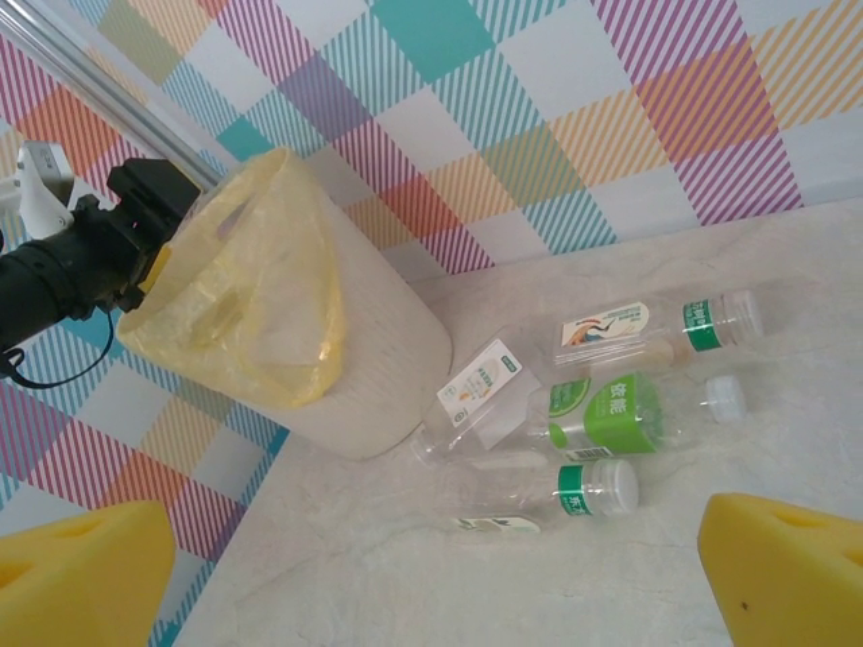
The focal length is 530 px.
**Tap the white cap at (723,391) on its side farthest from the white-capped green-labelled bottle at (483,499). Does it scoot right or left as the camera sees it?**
left

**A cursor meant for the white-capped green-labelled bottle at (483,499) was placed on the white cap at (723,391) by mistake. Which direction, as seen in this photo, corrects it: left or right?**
left

